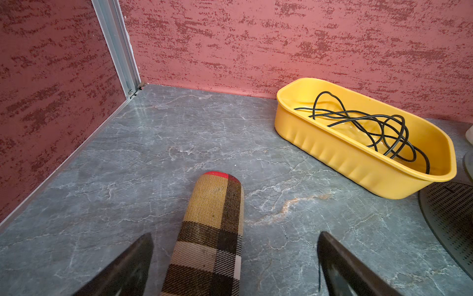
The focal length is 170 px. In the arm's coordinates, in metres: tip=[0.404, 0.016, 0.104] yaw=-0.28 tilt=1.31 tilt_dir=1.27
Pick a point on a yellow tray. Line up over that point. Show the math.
Yellow tray: pixel (345, 158)
Where the gripper would land: (226, 275)
Error right in the image ≈ 0.160 m
Error up in the image ≈ 0.123 m
Image right, in the arm's axes = (cos(yaw), sin(yaw)) = (cos(-0.28), sin(-0.28)) = (0.961, -0.276)
Image up, in the arm's axes = (-sin(yaw), cos(yaw)) = (0.276, 0.961)
Move = error right × image right + error up × image up = 0.160 × (0.961, -0.276) + 0.123 × (0.276, 0.961) = (0.188, 0.074) m
New position = tip + move = (0.404, 0.016) + (0.188, 0.074) = (0.592, 0.090) m
Distance to move = √(0.188² + 0.074²) = 0.202 m
Lined up before the move (within 0.02 m)? 0.202 ≥ 0.02, so no
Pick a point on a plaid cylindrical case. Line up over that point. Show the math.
Plaid cylindrical case: pixel (212, 231)
Where the gripper would land: (226, 275)
Error right in the image ≈ -0.014 m
Error up in the image ≈ 0.030 m
Image right, in the arm's axes = (cos(yaw), sin(yaw)) = (cos(-0.28), sin(-0.28)) = (0.961, -0.276)
Image up, in the arm's axes = (-sin(yaw), cos(yaw)) = (0.276, 0.961)
Move = error right × image right + error up × image up = -0.014 × (0.961, -0.276) + 0.030 × (0.276, 0.961) = (-0.005, 0.033) m
New position = tip + move = (0.404, 0.016) + (-0.005, 0.033) = (0.399, 0.049) m
Distance to move = √((-0.005)² + 0.033²) = 0.033 m
Lined up before the move (within 0.02 m)? 0.033 ≥ 0.02, so no
